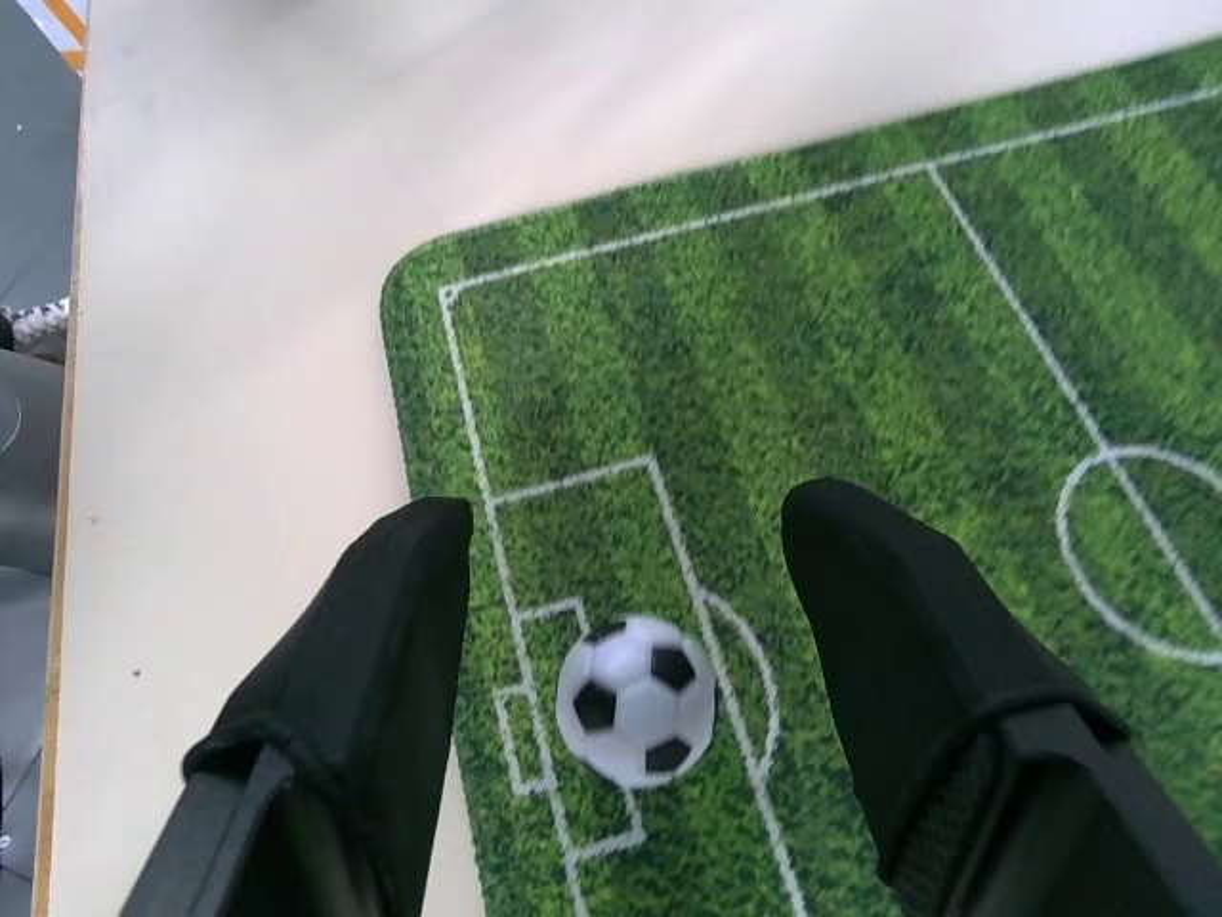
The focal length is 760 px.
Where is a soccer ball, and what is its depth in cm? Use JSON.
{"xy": [634, 700], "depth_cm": 11.2}
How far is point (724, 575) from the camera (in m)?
0.14
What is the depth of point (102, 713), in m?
0.14
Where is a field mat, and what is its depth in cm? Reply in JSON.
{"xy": [858, 342], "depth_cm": 15.3}
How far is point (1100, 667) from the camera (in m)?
0.12
